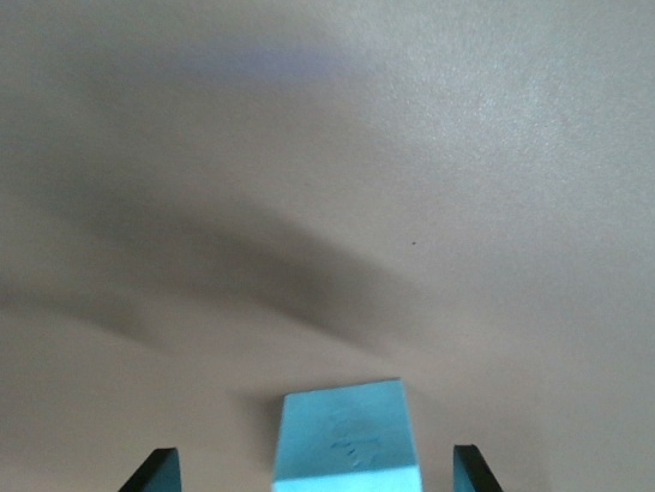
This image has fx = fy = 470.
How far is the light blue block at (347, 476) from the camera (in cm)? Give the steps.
True span: about 6.1 cm
Edge pixels: (273, 487), (419, 467)
Span in pixels = sqrt((419 - 273)^2 + (487 - 467)^2) = 147 px
Depth = focal length * true span / span in pixels = 470 * 6.1 / 147 = 19.5 cm
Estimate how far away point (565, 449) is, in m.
0.258
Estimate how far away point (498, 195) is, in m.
0.197
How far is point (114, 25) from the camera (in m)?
0.168
